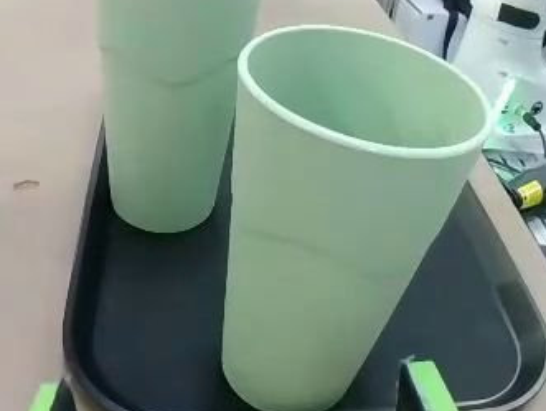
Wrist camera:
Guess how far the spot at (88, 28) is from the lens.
555 mm.
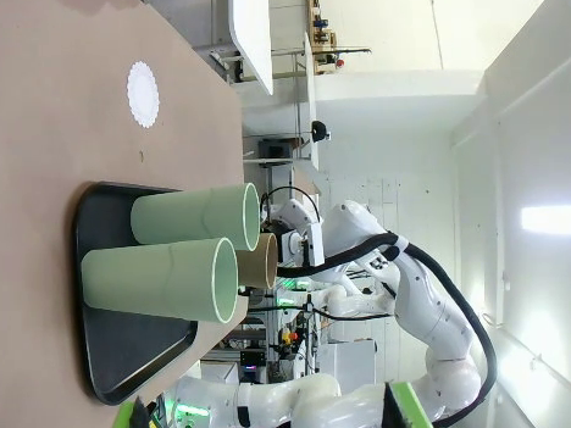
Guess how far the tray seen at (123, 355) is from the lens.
514 mm.
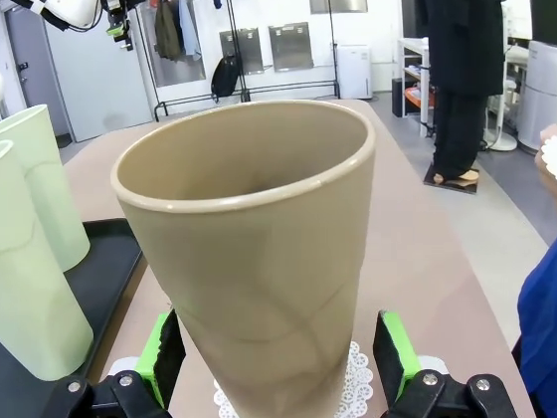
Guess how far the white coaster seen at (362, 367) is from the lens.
202 mm.
